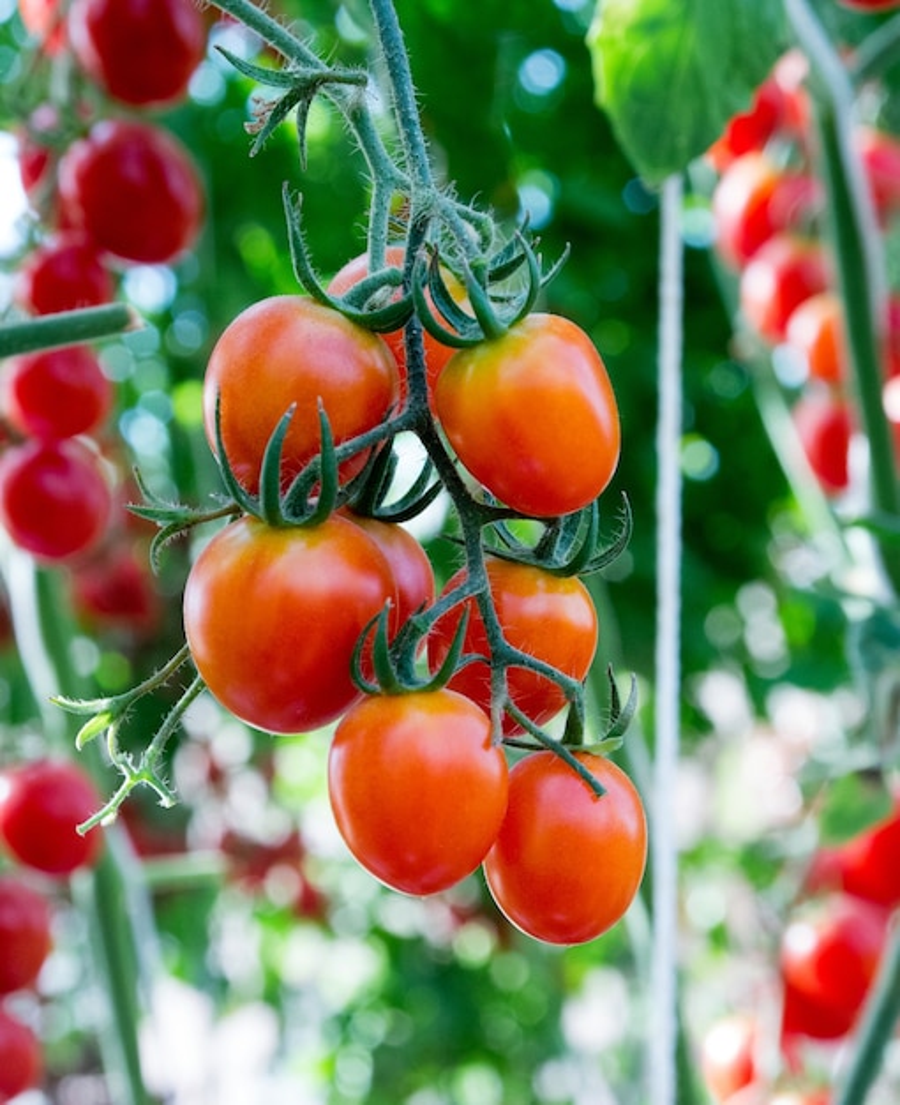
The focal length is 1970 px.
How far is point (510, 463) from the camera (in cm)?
31.4
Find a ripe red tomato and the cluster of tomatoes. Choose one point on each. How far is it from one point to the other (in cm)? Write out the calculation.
Ripe red tomato: at (283, 618), depth ≈ 31.8 cm
Cluster of tomatoes: at (385, 578), depth ≈ 32.7 cm
Offset across the image ≈ 1.7 cm
Depth offset = 32.7 - 31.8 = 0.9 cm
Straight-line distance = √(offset across the image² + depth offset²) = √(1.7² + 0.9²) = 1.9 cm
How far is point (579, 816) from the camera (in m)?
0.33
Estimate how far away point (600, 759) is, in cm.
33.8
